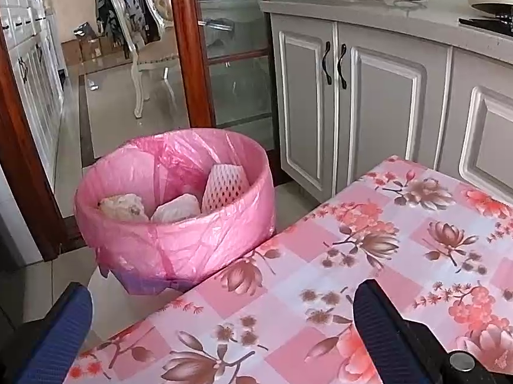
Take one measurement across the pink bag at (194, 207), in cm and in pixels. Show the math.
True size: about 21.9 cm
Edge pixels: (80, 230), (273, 192)
Size in the image = sqrt((273 - 80)^2 + (230 - 192)^2) = 197 px
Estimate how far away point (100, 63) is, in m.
4.630
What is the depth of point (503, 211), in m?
0.390
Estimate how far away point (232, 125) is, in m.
1.570
